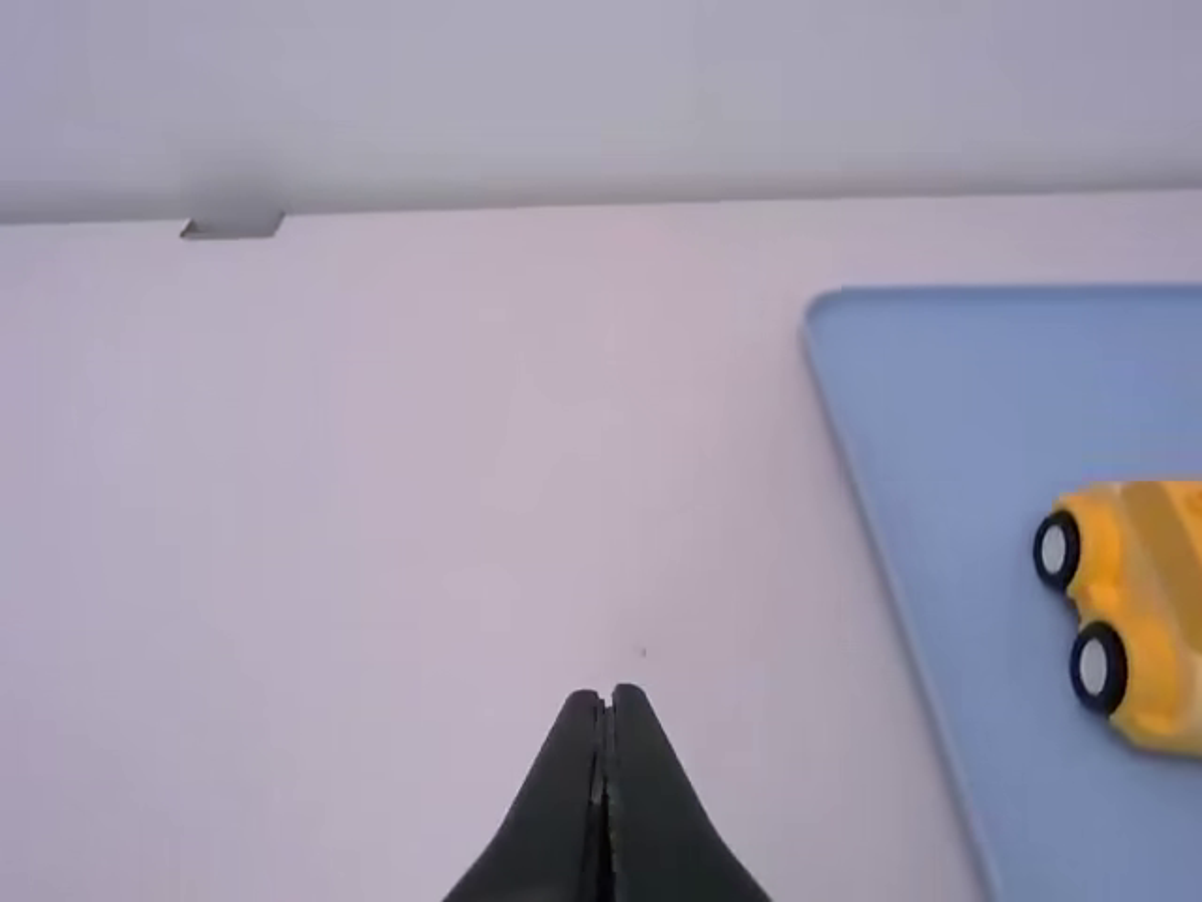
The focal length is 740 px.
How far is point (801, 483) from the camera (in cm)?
32.1
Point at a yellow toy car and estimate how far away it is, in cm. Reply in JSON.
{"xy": [1120, 544], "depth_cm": 24.3}
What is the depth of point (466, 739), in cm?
24.3
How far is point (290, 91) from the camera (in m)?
0.481
